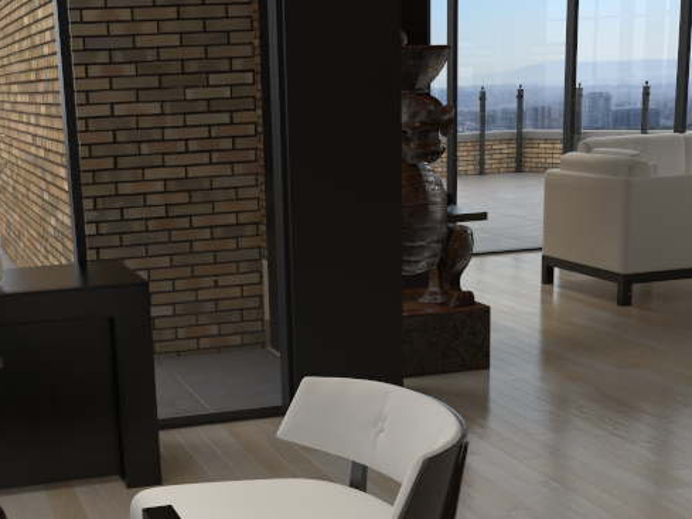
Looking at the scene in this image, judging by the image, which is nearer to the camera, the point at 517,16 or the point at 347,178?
the point at 347,178

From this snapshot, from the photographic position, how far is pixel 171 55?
16.6ft

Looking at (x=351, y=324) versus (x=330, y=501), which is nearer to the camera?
(x=330, y=501)

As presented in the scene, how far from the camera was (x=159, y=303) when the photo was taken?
514 cm

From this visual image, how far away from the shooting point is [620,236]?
300 inches

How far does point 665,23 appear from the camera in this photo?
1034 centimetres

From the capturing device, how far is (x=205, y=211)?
16.9ft

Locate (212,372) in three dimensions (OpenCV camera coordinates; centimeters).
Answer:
(-56, 47, 525)

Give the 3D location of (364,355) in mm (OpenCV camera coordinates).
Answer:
(79, 411, 5375)

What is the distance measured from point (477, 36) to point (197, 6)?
503 cm

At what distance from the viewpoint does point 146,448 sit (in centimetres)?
438

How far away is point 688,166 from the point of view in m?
10.1

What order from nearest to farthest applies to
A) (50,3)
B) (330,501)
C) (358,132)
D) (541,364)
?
(330,501) → (50,3) → (358,132) → (541,364)

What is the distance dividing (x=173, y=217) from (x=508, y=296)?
348 cm

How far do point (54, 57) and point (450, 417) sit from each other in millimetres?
2784

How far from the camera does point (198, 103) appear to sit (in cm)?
510

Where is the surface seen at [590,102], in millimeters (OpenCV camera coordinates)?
(1883, -1186, 10198)

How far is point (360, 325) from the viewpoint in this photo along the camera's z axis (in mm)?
5347

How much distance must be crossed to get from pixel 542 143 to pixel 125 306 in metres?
6.33

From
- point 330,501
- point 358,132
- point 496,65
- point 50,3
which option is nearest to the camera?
point 330,501

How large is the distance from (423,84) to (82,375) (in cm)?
247

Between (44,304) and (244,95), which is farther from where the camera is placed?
(244,95)

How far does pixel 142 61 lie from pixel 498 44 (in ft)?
17.4
